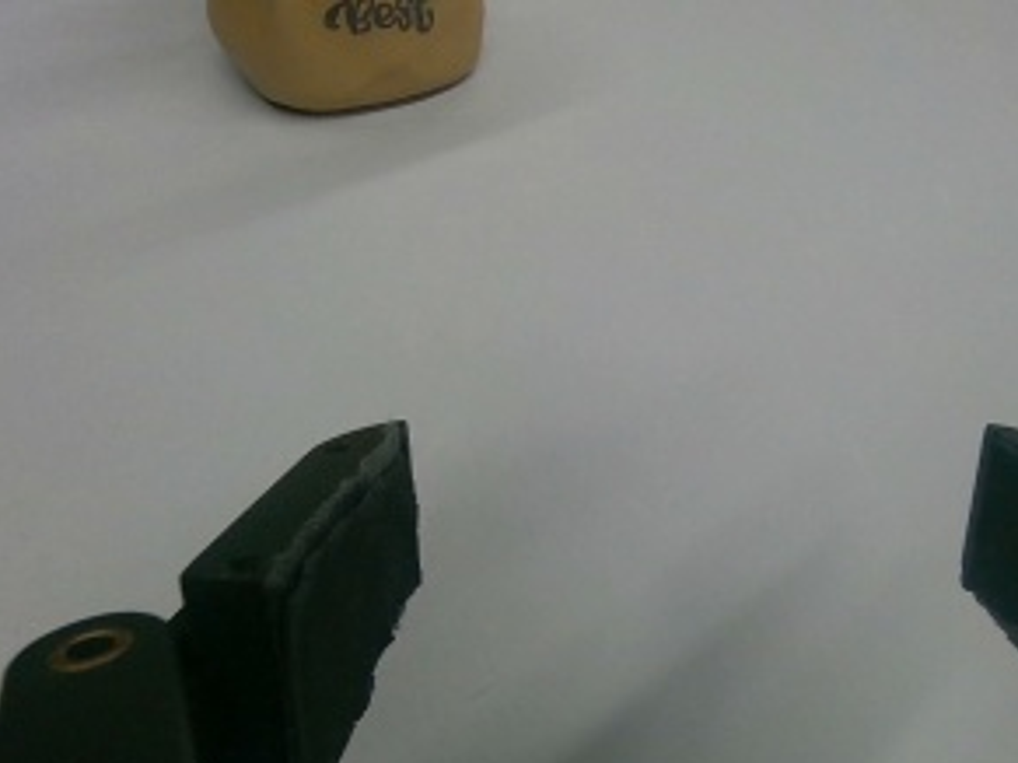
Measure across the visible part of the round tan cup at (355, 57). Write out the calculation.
Actual size: about 7.6 cm
Opposite edges: (229, 57), (477, 57)
Size in pixels = 477 - 229 = 248 px
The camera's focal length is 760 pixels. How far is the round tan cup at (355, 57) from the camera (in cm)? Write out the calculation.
Distance from the camera = focal length * actual size / size in pixels = 760 * 7.6 / 248 = 23.3 cm
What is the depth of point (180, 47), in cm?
25.5
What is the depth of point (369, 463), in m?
0.085
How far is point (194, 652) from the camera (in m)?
0.065
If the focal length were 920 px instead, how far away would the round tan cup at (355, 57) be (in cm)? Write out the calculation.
Distance from the camera = focal length * actual size / size in pixels = 920 * 7.6 / 248 = 28.2 cm
